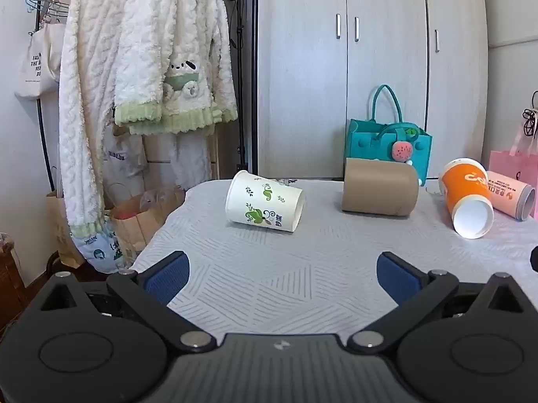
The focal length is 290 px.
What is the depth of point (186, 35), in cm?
66.4
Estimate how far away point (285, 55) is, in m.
0.98
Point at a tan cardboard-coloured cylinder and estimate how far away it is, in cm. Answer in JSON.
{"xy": [375, 186], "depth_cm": 36.6}
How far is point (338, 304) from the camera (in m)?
0.23
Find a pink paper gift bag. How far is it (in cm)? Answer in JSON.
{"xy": [526, 167], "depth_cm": 76.6}
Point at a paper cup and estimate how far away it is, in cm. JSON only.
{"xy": [257, 200], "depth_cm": 32.8}
